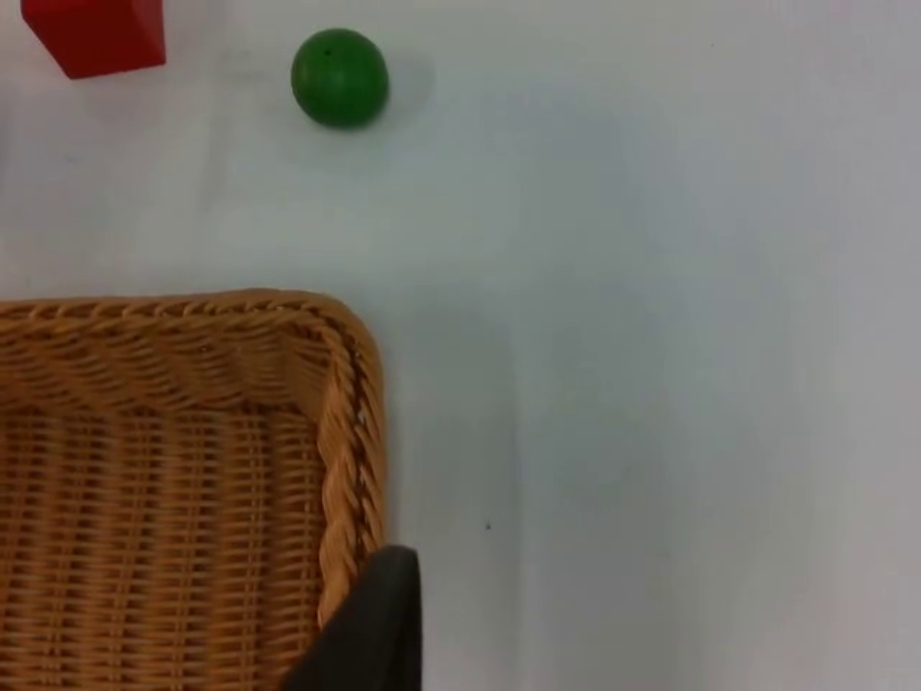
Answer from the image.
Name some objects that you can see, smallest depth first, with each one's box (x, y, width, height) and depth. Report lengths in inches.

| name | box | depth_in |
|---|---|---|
| brown wicker basket | [0, 291, 384, 400] | 14.3 |
| green ball | [291, 29, 99, 99] | 15.7 |
| red block | [22, 0, 143, 79] | 16.4 |

